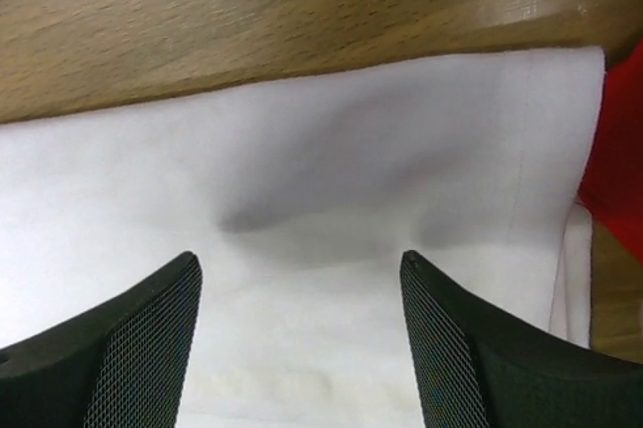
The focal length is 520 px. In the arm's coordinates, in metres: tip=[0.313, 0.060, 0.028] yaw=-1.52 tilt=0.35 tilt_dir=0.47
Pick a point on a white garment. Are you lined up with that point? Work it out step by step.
White garment: pixel (297, 185)
Going straight down, the gripper lands at: (308, 222)
Offset right in the picture ≈ -0.003 m
Offset up in the picture ≈ 0.013 m
Picture right, in the arm's axes = (cos(yaw), sin(yaw)) = (cos(-1.52), sin(-1.52)) = (0.051, -0.999)
Picture up, in the arm's axes = (-sin(yaw), cos(yaw)) = (0.999, 0.051)
Move = offset right × picture right + offset up × picture up = -0.003 × (0.051, -0.999) + 0.013 × (0.999, 0.051) = (0.013, 0.004) m
Goal = tip + move = (0.313, 0.060) + (0.013, 0.004) = (0.326, 0.064) m
Length of the move = √(0.013² + 0.004²) = 0.014 m
Lined up (within 0.02 m)? 0.014 < 0.02, so yes
